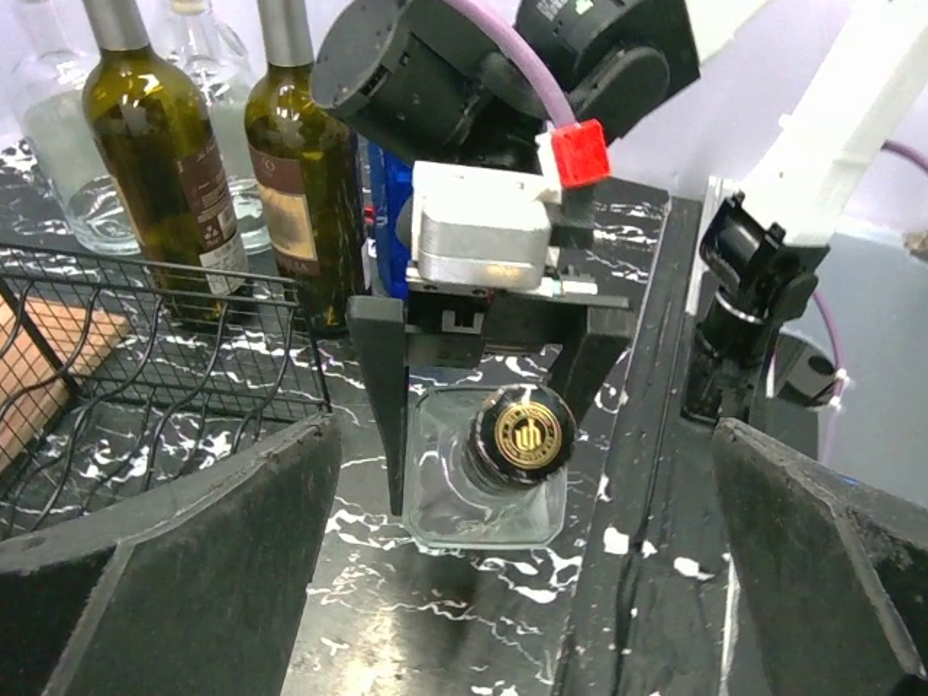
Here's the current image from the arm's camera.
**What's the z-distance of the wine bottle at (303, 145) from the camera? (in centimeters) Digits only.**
41.3

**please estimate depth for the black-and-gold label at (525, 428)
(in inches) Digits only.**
6.8

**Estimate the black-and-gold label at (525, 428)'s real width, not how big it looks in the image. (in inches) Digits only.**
0.7

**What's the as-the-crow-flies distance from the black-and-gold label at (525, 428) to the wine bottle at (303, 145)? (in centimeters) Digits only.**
32.4

